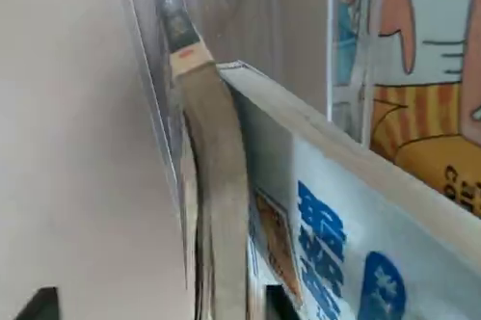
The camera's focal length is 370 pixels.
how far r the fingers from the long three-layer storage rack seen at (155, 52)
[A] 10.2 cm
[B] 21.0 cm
B
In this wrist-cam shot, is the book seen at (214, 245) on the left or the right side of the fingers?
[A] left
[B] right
B
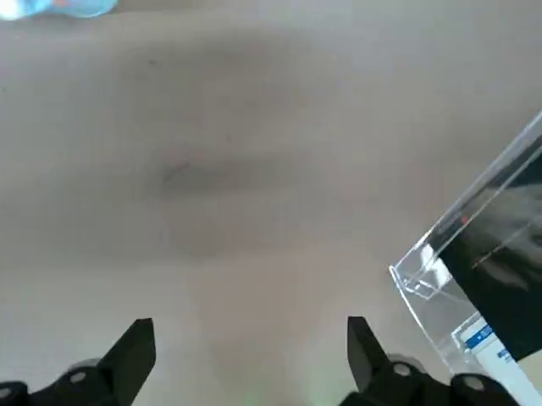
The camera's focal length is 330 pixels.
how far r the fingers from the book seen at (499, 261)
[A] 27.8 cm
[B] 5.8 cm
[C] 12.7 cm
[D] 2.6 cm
A
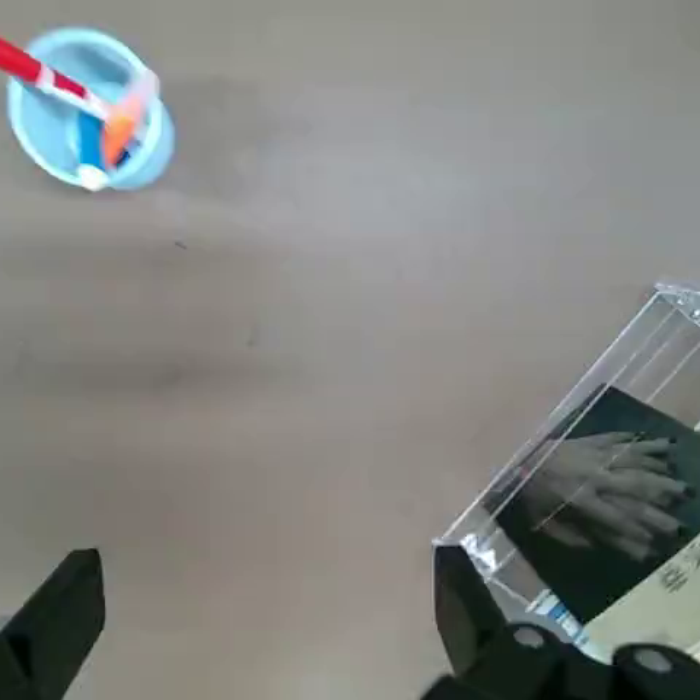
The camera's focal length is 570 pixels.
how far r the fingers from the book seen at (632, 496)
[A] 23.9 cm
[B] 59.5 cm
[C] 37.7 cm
C
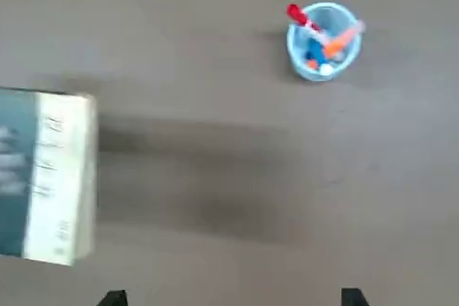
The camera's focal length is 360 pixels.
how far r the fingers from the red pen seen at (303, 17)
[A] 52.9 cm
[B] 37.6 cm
B
